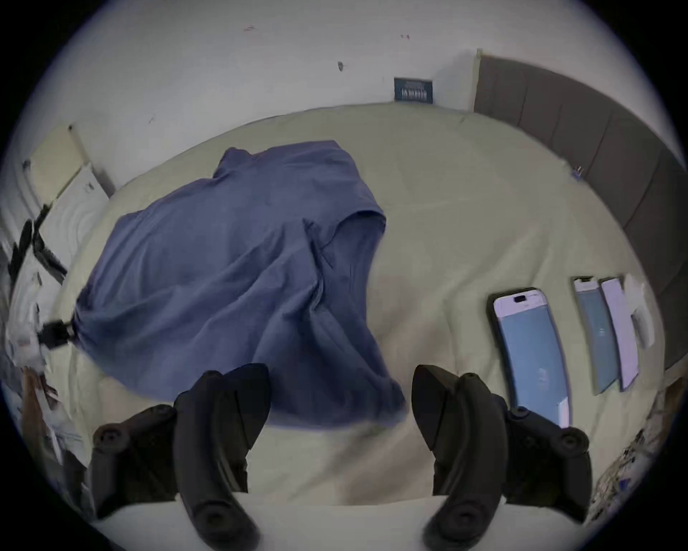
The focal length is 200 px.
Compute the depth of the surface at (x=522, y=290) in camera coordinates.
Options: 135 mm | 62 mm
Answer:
135 mm
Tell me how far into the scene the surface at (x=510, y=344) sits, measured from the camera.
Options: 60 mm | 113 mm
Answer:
113 mm
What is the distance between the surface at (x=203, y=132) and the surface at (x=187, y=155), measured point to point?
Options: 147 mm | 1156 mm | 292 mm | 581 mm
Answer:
292 mm
